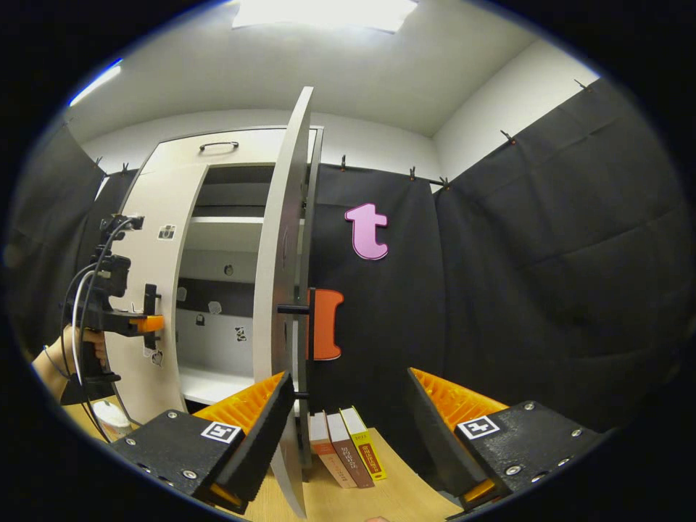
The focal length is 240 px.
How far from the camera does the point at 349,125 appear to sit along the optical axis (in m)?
1.915

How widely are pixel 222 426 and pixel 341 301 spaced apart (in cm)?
95.8

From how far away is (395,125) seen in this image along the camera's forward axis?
2.064m

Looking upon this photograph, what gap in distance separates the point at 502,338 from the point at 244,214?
44.78 inches

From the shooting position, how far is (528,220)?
0.679 metres

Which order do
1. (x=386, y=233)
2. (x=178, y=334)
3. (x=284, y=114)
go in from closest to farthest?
(x=178, y=334), (x=386, y=233), (x=284, y=114)

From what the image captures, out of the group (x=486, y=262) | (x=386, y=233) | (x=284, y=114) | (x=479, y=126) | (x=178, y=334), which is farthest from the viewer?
(x=284, y=114)

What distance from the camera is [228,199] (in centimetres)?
70.9

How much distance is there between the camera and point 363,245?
1095 millimetres

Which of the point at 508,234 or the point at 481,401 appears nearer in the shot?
the point at 481,401

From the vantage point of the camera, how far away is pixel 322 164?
1184 millimetres

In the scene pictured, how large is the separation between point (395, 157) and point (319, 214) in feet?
4.243

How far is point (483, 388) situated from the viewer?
72.1 centimetres

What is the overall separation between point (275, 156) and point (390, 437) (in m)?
1.414

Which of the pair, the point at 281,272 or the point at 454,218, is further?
the point at 454,218

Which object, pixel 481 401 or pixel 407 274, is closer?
pixel 481 401

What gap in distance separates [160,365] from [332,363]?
74.0 cm

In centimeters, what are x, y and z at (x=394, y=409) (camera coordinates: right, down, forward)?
(22.6, 81.2, 89.9)

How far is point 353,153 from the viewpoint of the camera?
1798 millimetres

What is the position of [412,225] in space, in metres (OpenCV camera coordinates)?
(0.340, -0.210, 1.176)

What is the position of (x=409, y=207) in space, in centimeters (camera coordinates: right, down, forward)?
(33.3, -33.0, 120.7)

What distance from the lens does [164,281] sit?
14.06 inches

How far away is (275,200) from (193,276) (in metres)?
0.739
